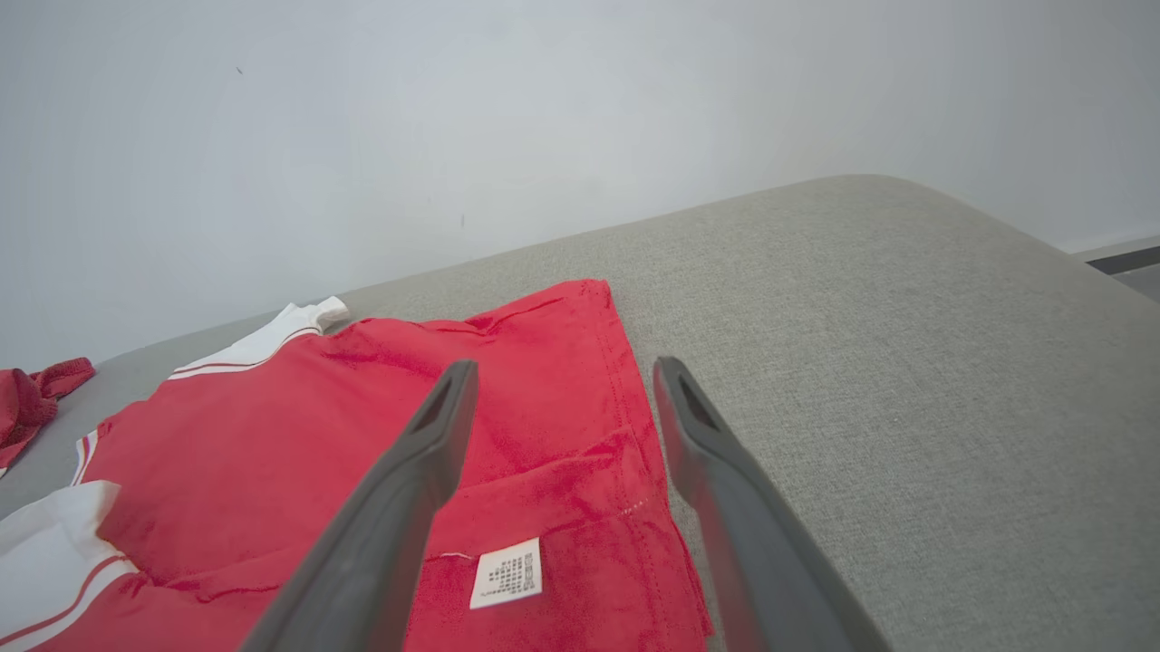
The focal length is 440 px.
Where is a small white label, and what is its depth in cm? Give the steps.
Position in the image: (509, 582)
Edge pixels: (475, 581), (540, 565)
Size in pixels = √((540 − 475)² + (581 − 565)²) = 67 px
Physical size ≈ 2.8 cm
Distance = focal length × physical size ÷ size in pixels = 440 × 2.8 ÷ 67 = 18.4 cm
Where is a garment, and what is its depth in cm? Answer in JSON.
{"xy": [239, 455], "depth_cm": 26.7}
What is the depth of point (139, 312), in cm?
70.0
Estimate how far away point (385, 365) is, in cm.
31.7
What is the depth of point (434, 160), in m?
0.574
